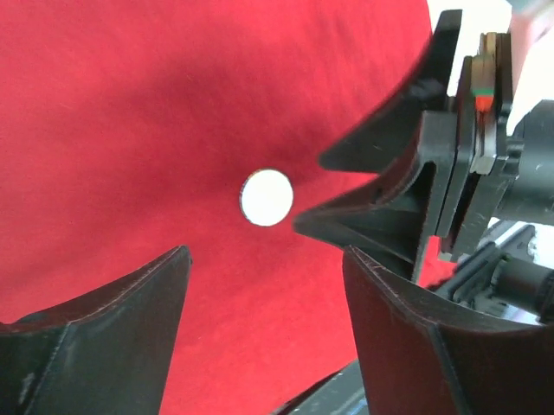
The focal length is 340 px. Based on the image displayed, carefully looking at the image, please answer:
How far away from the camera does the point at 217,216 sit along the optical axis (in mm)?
235

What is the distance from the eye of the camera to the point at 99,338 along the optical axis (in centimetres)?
7.6

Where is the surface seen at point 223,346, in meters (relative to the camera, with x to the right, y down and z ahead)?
(-0.043, 0.104, 0.261)

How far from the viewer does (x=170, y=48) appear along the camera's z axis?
0.198 metres

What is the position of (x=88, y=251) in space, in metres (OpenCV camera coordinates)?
(-0.112, 0.023, 0.198)

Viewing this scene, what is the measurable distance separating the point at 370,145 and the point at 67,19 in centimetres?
18.3

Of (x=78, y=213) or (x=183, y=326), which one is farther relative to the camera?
(x=183, y=326)

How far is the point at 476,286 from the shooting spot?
437 millimetres

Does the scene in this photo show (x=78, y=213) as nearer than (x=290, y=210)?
Yes

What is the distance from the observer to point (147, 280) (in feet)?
0.338

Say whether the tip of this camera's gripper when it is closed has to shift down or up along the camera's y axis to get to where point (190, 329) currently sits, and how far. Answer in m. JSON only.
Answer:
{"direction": "down", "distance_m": 0.066}

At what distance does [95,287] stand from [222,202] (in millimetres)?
95

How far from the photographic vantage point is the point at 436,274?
0.398 metres

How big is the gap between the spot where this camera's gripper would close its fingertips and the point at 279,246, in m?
0.119

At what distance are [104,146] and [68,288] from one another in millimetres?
85

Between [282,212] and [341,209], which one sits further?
[282,212]

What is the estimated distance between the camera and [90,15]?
0.574 feet

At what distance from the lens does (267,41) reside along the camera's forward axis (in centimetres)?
22.8

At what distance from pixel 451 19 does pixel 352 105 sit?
0.399 feet

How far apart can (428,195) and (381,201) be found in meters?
0.021

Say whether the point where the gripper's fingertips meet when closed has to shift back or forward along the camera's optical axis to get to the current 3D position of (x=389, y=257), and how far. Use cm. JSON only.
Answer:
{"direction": "forward", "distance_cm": 4.4}

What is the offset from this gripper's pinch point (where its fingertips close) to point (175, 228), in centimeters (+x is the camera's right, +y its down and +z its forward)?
(-6.2, -0.8, 7.3)

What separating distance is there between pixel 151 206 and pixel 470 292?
1.340ft

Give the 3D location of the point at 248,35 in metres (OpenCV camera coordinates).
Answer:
(-0.020, -0.115, 0.220)

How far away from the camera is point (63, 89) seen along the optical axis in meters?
0.176

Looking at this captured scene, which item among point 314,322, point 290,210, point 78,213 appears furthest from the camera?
point 314,322

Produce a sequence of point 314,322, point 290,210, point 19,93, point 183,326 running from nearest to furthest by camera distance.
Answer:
point 19,93 < point 183,326 < point 290,210 < point 314,322
